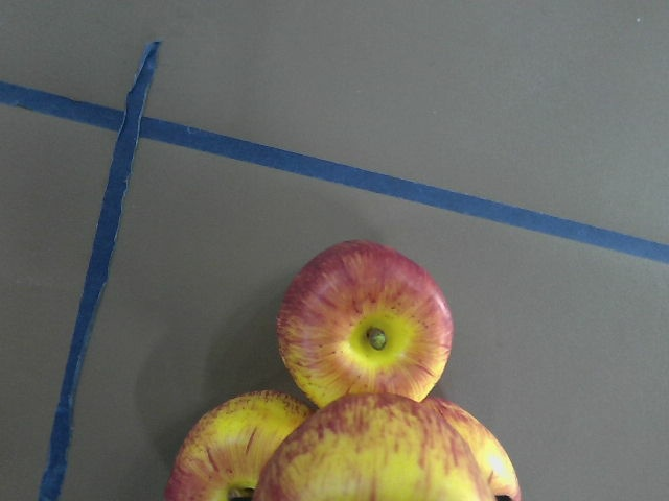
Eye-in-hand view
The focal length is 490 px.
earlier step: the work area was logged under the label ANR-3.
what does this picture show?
a bunch of red and yellow apples sits at the bottom of the view, with two strips of blue tape crossing near the upper left.
Please report the distance between the lens and the top apple at (x=368, y=451). No need to be exact.
About 12 cm
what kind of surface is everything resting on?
it's a plain, flat grey-brown surface.
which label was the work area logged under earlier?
ANR-3
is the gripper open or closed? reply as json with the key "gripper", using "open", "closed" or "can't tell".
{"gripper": "can't tell"}
Q: distance between the top apple at (x=368, y=451) and point (x=464, y=101)? No need to be exact.
About 18 cm
